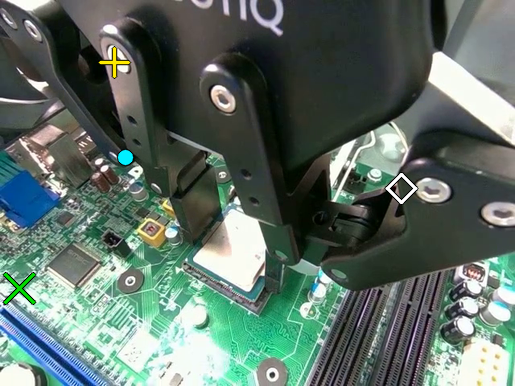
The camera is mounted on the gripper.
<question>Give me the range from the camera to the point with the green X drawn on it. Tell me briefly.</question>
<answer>About 14.4 centimeters from the camera.</answer>
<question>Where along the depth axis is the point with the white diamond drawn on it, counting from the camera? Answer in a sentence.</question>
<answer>The depth is 6.9 centimeters.</answer>
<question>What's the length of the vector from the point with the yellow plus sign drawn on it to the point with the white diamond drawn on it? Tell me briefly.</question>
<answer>Somewhere around 7.2 centimeters.</answer>
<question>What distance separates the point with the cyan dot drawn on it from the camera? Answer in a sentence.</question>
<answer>The depth is 12.4 centimeters.</answer>
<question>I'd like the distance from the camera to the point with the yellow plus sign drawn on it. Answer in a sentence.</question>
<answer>It's roughly 7.5 centimeters from the lens.</answer>
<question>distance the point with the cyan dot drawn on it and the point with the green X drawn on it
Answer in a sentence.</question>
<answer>The distance is about 8.4 centimeters.</answer>
